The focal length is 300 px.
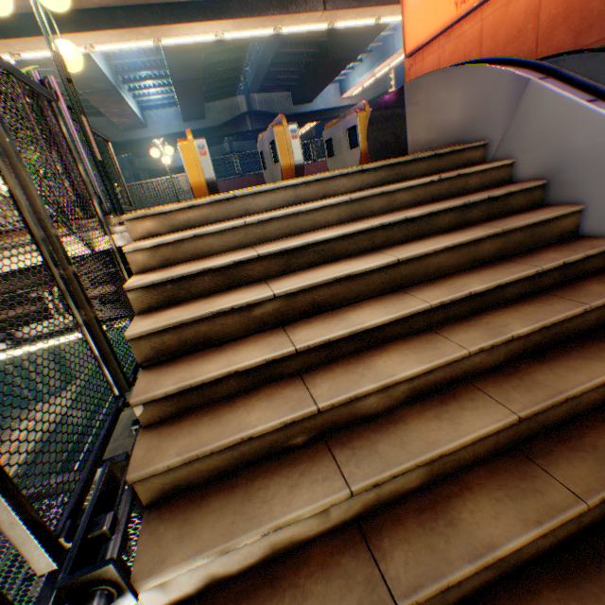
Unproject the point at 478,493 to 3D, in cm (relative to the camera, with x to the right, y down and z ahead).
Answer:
(91, 99, 156)

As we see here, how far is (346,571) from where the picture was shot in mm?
1364

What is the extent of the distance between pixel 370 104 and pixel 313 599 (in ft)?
139

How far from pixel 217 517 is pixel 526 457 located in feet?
5.52

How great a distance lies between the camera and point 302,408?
66.9 inches

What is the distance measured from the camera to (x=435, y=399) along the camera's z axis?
1.90 m

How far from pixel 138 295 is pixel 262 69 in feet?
104

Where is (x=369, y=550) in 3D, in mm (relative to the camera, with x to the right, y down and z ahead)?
(313, 1166, 1422)

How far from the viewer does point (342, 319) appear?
219 centimetres

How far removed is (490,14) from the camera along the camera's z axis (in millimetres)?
7289

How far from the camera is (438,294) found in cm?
228

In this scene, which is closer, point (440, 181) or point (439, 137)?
point (440, 181)

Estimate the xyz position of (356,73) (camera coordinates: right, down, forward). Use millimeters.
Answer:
(5124, -21609, 28516)

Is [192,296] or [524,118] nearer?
[192,296]

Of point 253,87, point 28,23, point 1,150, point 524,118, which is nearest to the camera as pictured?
point 1,150

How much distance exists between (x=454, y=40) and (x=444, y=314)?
396 inches

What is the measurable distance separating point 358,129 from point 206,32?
1058 cm

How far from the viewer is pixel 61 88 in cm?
2078

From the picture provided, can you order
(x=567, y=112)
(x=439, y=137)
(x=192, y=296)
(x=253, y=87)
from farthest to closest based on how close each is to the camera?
(x=253, y=87) > (x=439, y=137) > (x=567, y=112) > (x=192, y=296)

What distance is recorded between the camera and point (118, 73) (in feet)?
65.8

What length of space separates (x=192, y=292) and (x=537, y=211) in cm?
327

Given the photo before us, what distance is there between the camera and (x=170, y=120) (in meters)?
28.9

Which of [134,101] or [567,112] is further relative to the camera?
[134,101]
